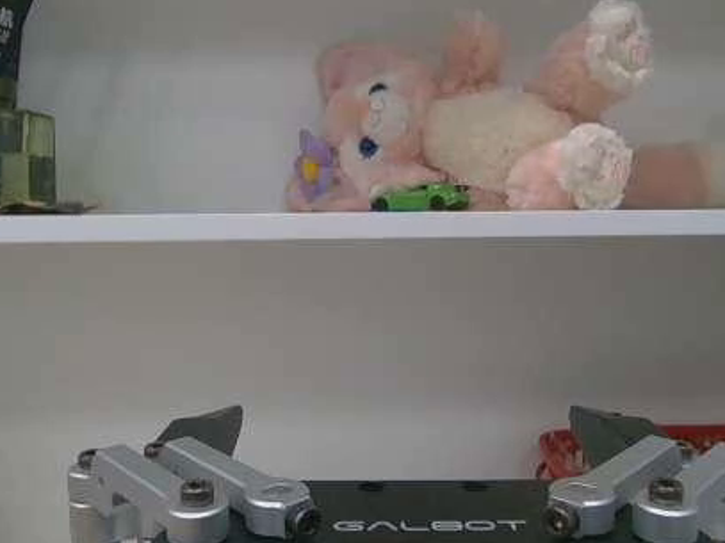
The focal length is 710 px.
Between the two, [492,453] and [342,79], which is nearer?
[342,79]

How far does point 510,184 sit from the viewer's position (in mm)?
576

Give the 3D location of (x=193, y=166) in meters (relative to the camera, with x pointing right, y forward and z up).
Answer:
(-0.171, 0.711, 0.106)

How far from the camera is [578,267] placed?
2.427 feet

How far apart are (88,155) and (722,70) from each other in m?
0.67

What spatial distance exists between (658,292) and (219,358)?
0.47 m

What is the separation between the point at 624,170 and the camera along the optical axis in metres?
0.52

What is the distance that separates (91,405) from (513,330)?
0.45m

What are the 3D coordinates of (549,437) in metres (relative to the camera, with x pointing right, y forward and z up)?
(0.192, 0.719, -0.170)

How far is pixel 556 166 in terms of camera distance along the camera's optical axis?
1.713 feet

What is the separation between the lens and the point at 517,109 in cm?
59.8

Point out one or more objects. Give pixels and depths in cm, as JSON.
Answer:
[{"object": "pink plush bear", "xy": [476, 125], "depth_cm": 60.4}, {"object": "tiny green toy car", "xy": [424, 196], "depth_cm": 55.4}]

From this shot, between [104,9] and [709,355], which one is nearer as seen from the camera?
[104,9]

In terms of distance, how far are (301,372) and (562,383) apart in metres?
0.28

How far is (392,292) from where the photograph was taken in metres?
0.73

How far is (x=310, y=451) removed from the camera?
739 mm

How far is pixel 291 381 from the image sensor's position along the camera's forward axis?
2.402 feet
